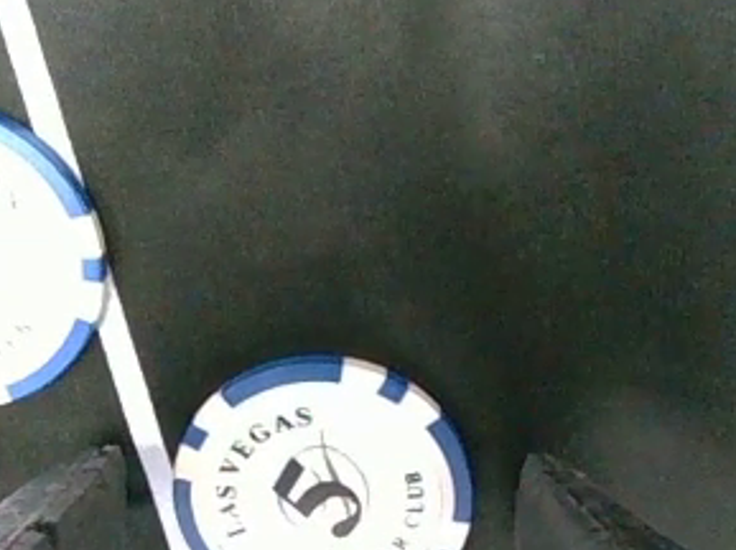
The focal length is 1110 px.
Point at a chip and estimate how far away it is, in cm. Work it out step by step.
Position in the image: (319, 464)
Endpoints: (176, 488), (472, 488)
Size in the image = 472 - 176 = 296 px
Physical size ≈ 3.9 cm
Distance = focal length · physical size / size in the image = 1110 · 3.9 / 296 = 14.6 cm
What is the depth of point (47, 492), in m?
0.124
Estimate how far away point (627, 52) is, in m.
0.125
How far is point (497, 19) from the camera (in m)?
0.124
